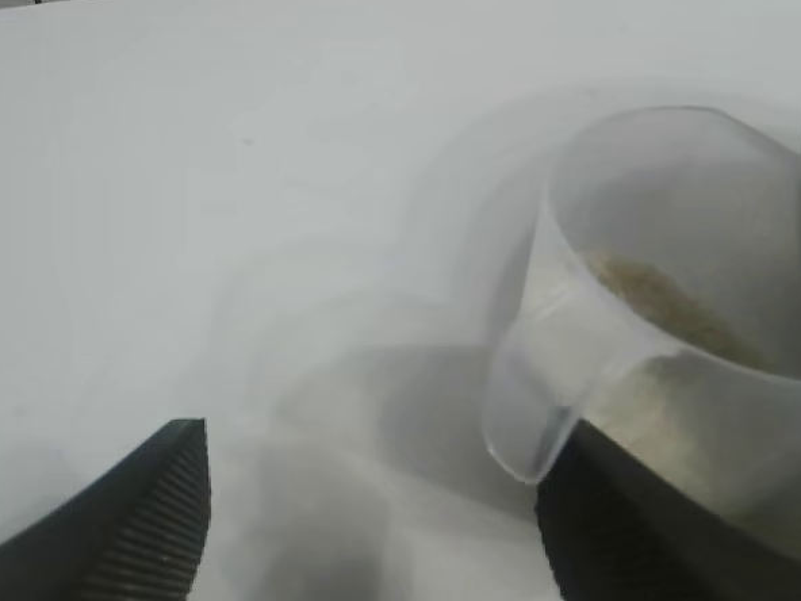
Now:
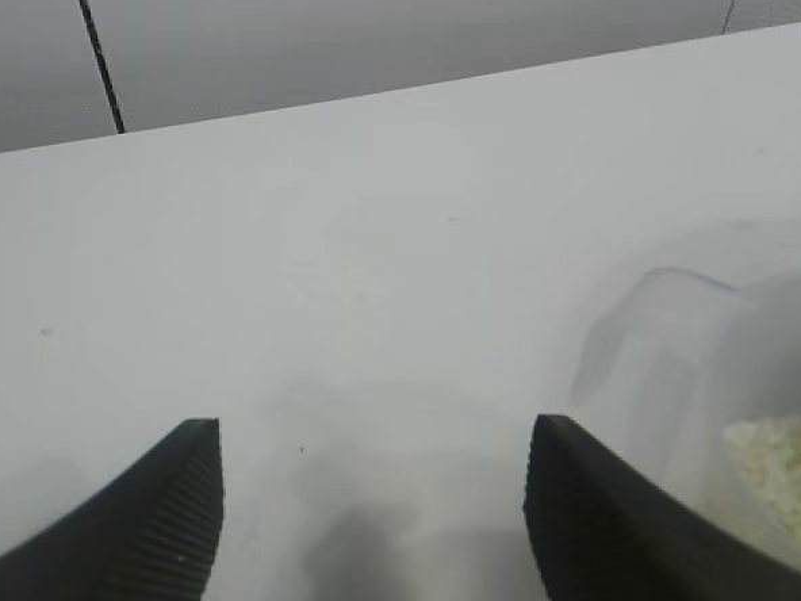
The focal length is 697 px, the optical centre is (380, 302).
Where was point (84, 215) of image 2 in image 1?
[5, 72]
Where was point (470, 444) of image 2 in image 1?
[343, 252]
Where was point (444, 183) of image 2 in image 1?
[339, 50]
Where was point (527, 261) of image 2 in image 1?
[405, 116]
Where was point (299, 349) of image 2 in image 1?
[203, 183]
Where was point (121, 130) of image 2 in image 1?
[37, 0]
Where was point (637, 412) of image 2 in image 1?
[479, 227]
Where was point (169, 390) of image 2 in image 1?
[89, 213]
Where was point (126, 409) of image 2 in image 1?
[51, 227]
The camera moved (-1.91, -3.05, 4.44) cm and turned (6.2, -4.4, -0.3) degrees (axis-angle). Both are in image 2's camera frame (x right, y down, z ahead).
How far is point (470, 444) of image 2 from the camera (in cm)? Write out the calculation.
Match in image 1: (343, 252)
Lens distortion: small
With the camera's turn undone = (343, 252) rotated by (-6.2, 4.4, 0.3) degrees = (397, 328)
Disparity in y = 328 - 444 = -116 px
Pixels from centre = 328 - 302 = 26 px
Depth = (focal length * move down - pixels from centre * move ahead) / disparity = (697 * (-3.05) - 26 * 4.44) / (-116) = (-2125.85 - 115.44) / (-116) = -2241.29 / (-116) = 19.3 cm
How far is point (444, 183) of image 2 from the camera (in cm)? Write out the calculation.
Match in image 1: (339, 50)
Lens distortion: small
With the camera's turn undone = (339, 50) rotated by (-6.2, 4.4, 0.3) degrees = (394, 133)
Disparity in x = 394 - 444 = -50 px
Pixels from centre = 394 - 380 = 14 px
Depth = (focal length * move right - pixels from centre * move ahead) / disparity = (697 * (-1.91) - 14 * 4.44) / (-50) = (-1331.27 - 62.16) / (-50) = -1393.43 / (-50) = 27.9 cm
